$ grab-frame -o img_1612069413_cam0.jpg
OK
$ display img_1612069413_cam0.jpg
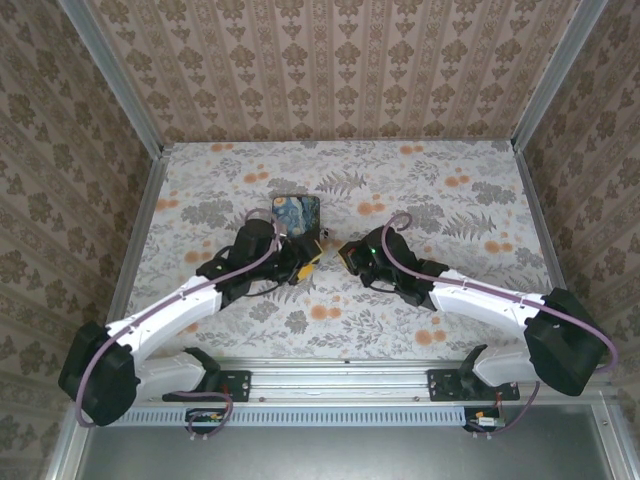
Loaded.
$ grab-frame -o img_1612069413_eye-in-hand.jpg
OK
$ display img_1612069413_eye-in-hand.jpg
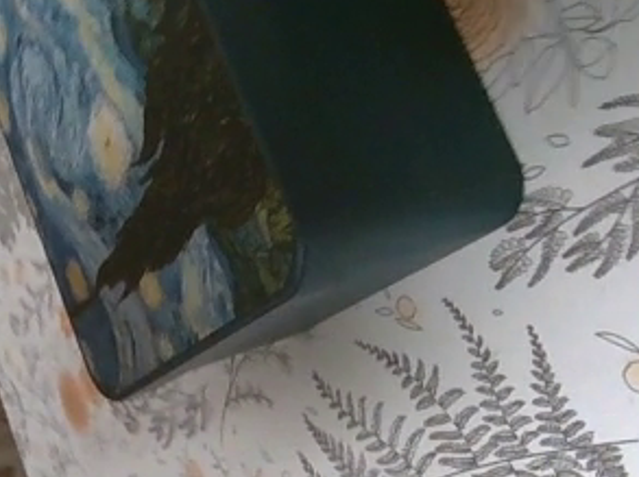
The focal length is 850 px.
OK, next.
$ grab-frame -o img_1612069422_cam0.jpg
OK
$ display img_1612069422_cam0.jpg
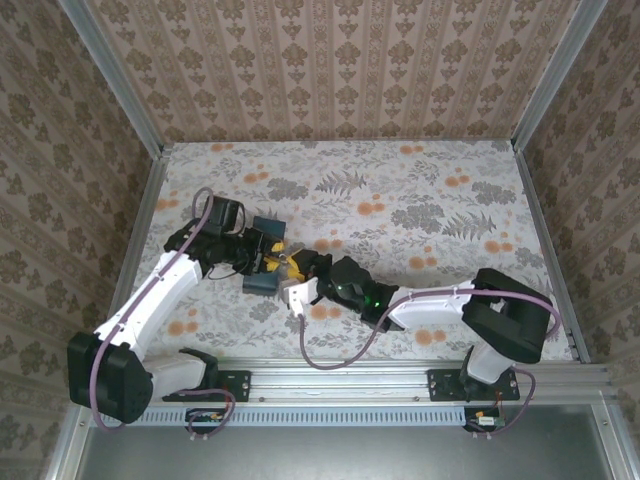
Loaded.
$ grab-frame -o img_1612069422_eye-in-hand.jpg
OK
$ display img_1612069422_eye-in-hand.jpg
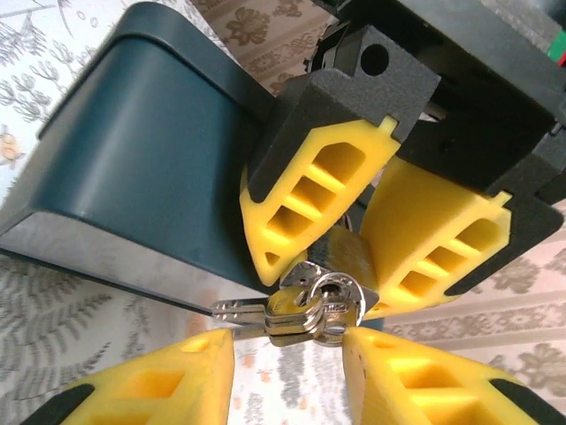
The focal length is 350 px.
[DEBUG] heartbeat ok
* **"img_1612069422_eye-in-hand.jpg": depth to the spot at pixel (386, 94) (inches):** 2.9
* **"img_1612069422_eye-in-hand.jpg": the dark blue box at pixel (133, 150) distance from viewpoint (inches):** 3.6
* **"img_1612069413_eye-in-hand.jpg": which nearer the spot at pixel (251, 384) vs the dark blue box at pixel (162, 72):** dark blue box at pixel (162, 72)
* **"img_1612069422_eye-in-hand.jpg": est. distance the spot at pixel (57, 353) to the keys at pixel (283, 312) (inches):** 6.3
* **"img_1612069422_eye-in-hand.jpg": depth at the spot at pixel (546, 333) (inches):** 19.6
